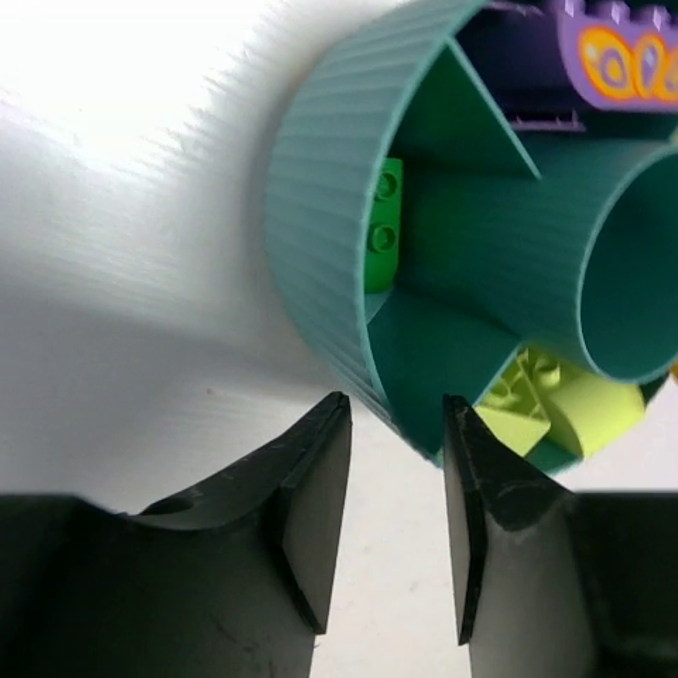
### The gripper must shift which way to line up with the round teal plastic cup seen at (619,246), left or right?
right

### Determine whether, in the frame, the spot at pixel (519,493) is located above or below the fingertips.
below

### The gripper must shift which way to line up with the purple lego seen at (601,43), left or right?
right

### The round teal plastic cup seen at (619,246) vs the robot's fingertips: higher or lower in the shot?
higher

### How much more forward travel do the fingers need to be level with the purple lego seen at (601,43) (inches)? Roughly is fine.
2 inches

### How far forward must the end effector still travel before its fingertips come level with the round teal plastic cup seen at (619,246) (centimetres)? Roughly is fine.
5 centimetres

